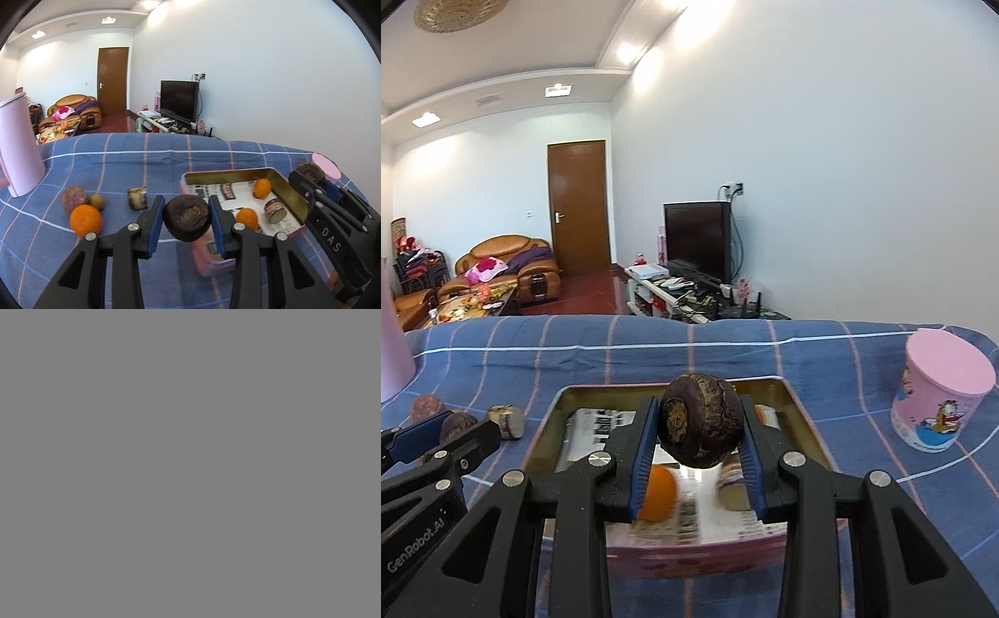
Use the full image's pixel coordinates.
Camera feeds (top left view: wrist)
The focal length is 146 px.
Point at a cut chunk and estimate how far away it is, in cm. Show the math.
Location: (137, 198)
Endpoints: (136, 187), (138, 210)
Size in pixels = √((138 − 136)² + (210 − 187)²) = 23 px
Actual size ≈ 3.3 cm
Distance from the camera = focal length × actual size ÷ size in pixels = 146 × 3.3 ÷ 23 = 20.9 cm
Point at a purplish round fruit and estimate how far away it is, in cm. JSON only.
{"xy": [73, 196], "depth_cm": 16.0}
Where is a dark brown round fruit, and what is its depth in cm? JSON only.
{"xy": [187, 221], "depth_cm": 9.7}
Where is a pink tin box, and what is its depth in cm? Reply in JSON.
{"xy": [293, 195], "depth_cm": 21.3}
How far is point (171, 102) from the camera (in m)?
1.76
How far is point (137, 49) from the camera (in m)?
2.68
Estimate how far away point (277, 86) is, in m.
0.83
